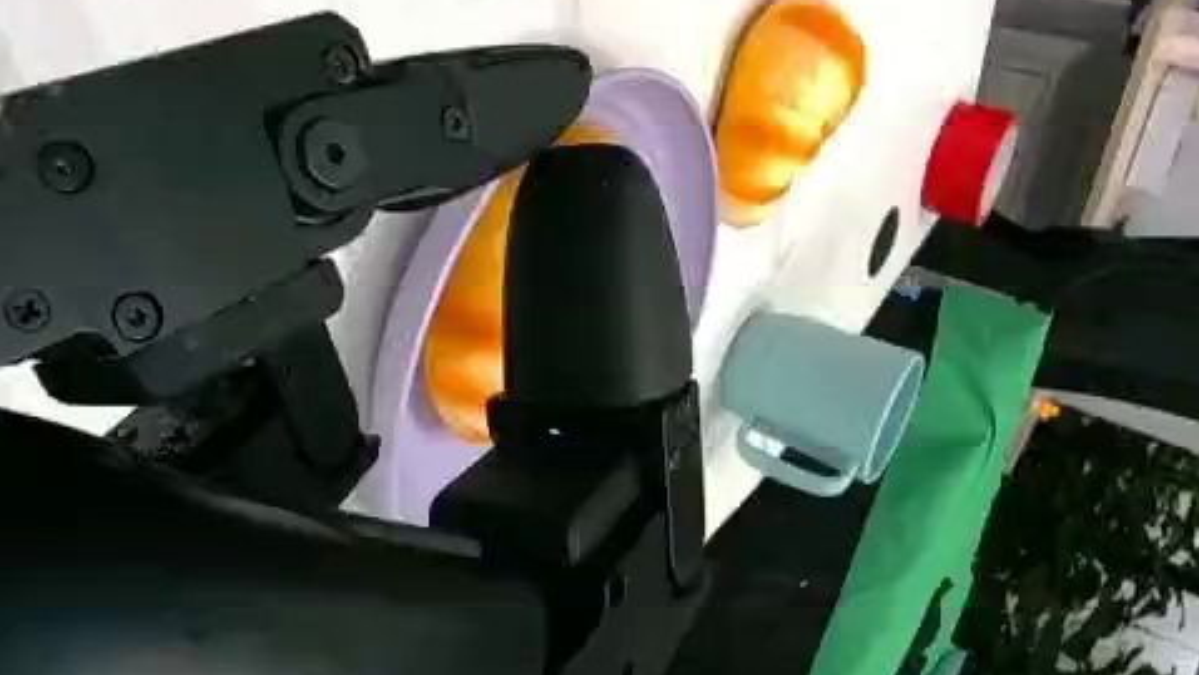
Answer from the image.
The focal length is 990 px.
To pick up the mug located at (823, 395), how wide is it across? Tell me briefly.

The width of the mug located at (823, 395) is 11.4 centimetres.

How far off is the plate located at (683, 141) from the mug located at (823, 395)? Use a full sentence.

In the real scene, the mug located at (823, 395) and the plate located at (683, 141) are separated by 20.4 centimetres, point to point.

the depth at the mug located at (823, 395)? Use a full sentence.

In camera coordinates, the mug located at (823, 395) has a depth of 52.4 centimetres.

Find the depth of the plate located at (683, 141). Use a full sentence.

The range from the camera to the plate located at (683, 141) is 37.2 centimetres.

